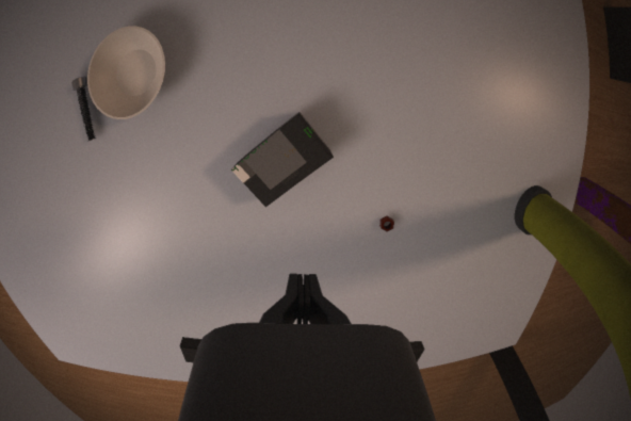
shift to point the fingers at the spot at (75, 160) (cm): left: 36.6, up: 3.7
side offset from the gripper to the nut (cm): right: 13.9
the bolt vertical displacement from end effector boresight, wrist camera (cm): up: 12.1
the bowl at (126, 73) forward separation from fingertips along the tool axis (cm): 24.4
end effector to the nut axial (cm): 22.9
